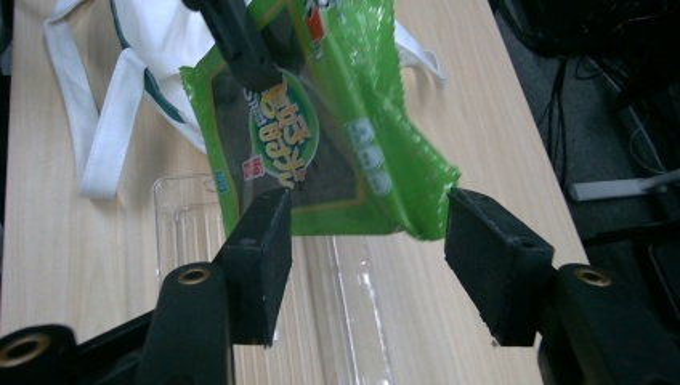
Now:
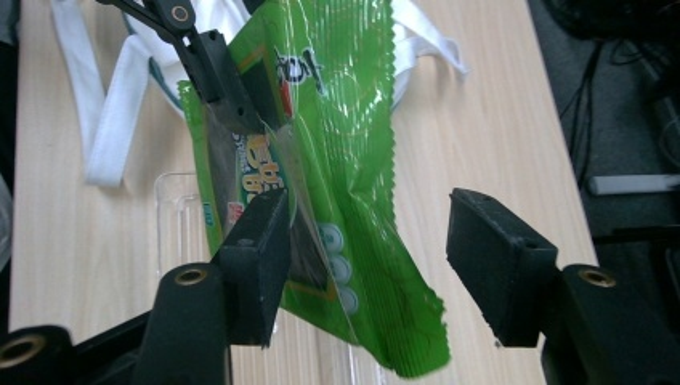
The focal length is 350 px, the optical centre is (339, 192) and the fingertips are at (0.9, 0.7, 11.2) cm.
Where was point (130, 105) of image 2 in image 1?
[125, 115]
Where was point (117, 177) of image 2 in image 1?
[112, 187]
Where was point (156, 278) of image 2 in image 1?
[155, 284]
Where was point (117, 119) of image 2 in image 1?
[113, 129]
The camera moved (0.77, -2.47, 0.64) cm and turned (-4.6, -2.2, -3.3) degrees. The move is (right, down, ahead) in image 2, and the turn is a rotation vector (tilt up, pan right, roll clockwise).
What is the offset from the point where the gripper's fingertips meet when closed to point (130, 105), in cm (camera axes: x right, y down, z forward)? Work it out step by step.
In image 1: (125, 115)
Lens distortion: small
Without the rotation = (125, 115) rotated by (4.6, 2.2, 3.3) degrees = (144, 75)
Shift in y = 75 − 105 = -30 px
Pixels from centre = 75 − 192 = -117 px
Depth = (focal length × move down − pixels from centre × move ahead) ÷ shift = (350 × (-2.47) − (-117) × 0.64) ÷ (-30) = (-864.5 − (-74.88)) ÷ (-30) = -789.62 ÷ (-30) = 26.3 cm
Right of the camera = (x − centre x) × depth ÷ focal length = (130 − 339) × 26.3 ÷ 350 = -15.7 cm
Down from the camera = (y − centre y) × depth ÷ focal length = (105 − 192) × 26.3 ÷ 350 = -6.5 cm
From the fingertips = (right, down, depth) − fingertips = (-15.7, -6.5, 26.3) − (0.9, 0.7, 11.2) = (-16.6, -7.2, 15.1) cm
Is that point where the fingertips would close? no
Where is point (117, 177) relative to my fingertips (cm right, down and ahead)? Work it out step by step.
In image 1: (112, 187)
Lens distortion: small
Without the rotation = (112, 187) rotated by (4.6, 2.2, 3.3) degrees = (131, 147)
Shift in y = 147 − 177 = -30 px
Pixels from centre = 147 − 192 = -45 px
Depth = (focal length × move down − pixels from centre × move ahead) ÷ shift = (350 × (-2.47) − (-45) × 0.64) ÷ (-30) = (-864.5 − (-28.8)) ÷ (-30) = -835.7 ÷ (-30) = 27.9 cm
Right of the camera = (x − centre x) × depth ÷ focal length = (117 − 339) × 27.9 ÷ 350 = -17.7 cm
Down from the camera = (y − centre y) × depth ÷ focal length = (177 − 192) × 27.9 ÷ 350 = -1.2 cm
From the fingertips = (right, down, depth) − fingertips = (-17.7, -1.2, 27.9) − (0.9, 0.7, 11.2) = (-18.6, -1.9, 16.7) cm
Is that point where the fingertips would close? no
